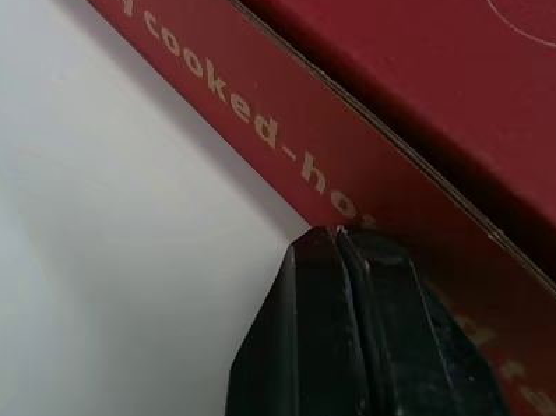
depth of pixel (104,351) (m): 0.11
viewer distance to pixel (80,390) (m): 0.11
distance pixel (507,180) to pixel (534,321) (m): 0.02
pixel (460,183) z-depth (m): 0.07
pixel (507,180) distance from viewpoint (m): 0.07
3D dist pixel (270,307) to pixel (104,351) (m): 0.05
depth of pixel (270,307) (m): 0.07
